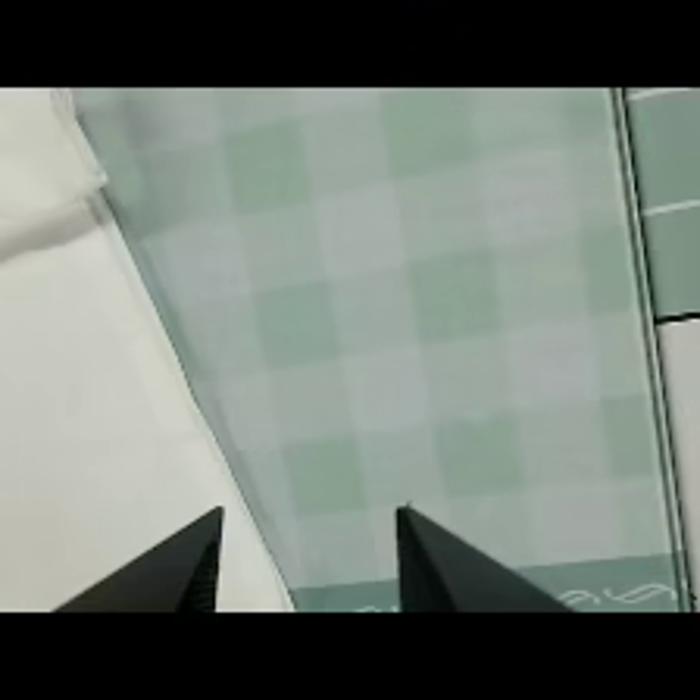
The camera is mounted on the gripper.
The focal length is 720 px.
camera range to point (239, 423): 39.2 cm
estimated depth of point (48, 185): 38.6 cm
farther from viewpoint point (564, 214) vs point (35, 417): point (35, 417)
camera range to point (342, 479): 38.7 cm
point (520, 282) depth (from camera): 35.5 cm
